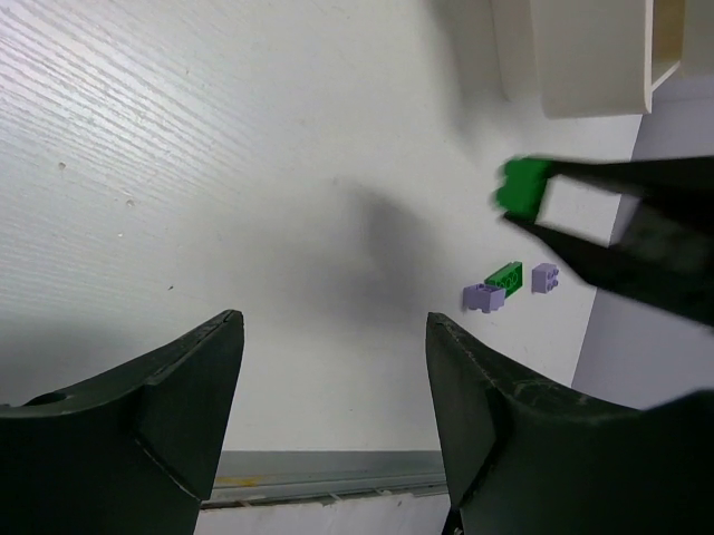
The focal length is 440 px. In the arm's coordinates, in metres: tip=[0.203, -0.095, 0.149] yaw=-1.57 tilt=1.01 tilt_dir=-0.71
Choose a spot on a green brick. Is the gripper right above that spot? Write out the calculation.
Green brick: at (509, 278)
Spot straight below the gripper: (162, 270)
Offset right in the picture ≈ 0.391 m
Offset up in the picture ≈ -0.057 m
Picture right, in the arm's axes = (cos(yaw), sin(yaw)) = (cos(-1.57), sin(-1.57)) = (0.001, -1.000)
Picture up, in the arm's axes = (-sin(yaw), cos(yaw)) = (1.000, 0.001)
Move = offset right × picture right + offset up × picture up = 0.391 × (0.001, -1.000) + (-0.057) × (1.000, 0.001) = (-0.057, -0.391) m
Target = tip + move = (0.203, -0.095) + (-0.057, -0.391) = (0.146, -0.486) m
Length of the move = √((-0.057)² + (-0.391)²) = 0.395 m
Lined up (within 0.02 m)? 0.395 ≥ 0.02, so no
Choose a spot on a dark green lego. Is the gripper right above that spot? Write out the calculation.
Dark green lego: at (527, 175)
Spot straight below the gripper: (162, 270)
Offset right in the picture ≈ 0.160 m
Offset up in the picture ≈ 0.053 m
Picture right, in the arm's axes = (cos(yaw), sin(yaw)) = (cos(-1.57), sin(-1.57)) = (0.001, -1.000)
Picture up, in the arm's axes = (-sin(yaw), cos(yaw)) = (1.000, 0.001)
Move = offset right × picture right + offset up × picture up = 0.160 × (0.001, -1.000) + 0.053 × (1.000, 0.001) = (0.053, -0.160) m
Target = tip + move = (0.203, -0.095) + (0.053, -0.160) = (0.256, -0.255) m
Length of the move = √(0.053² + (-0.160)²) = 0.169 m
Lined up (within 0.02 m)? 0.169 ≥ 0.02, so no
